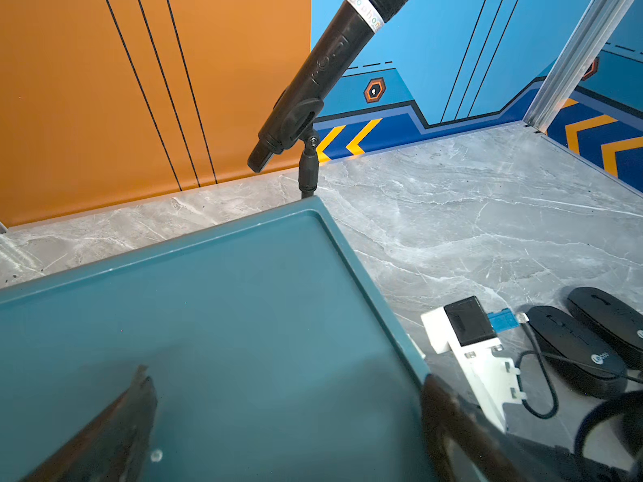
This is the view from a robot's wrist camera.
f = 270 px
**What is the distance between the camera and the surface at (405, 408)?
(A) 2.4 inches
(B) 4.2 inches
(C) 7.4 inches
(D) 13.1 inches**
(B) 4.2 inches

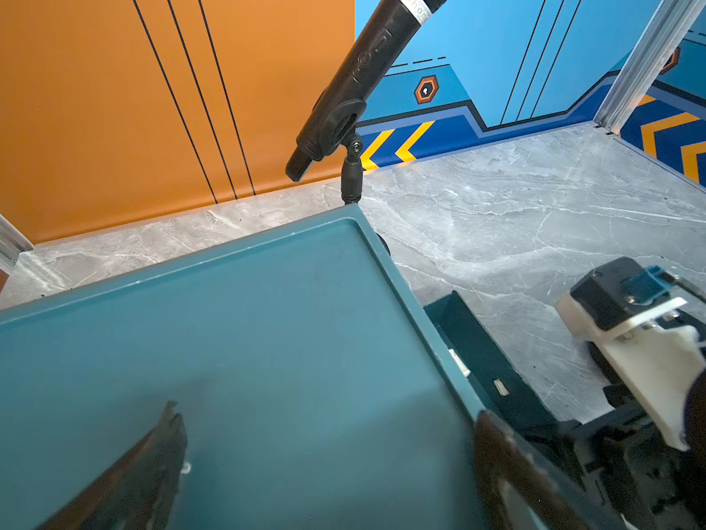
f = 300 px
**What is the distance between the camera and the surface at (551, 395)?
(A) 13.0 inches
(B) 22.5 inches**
(A) 13.0 inches

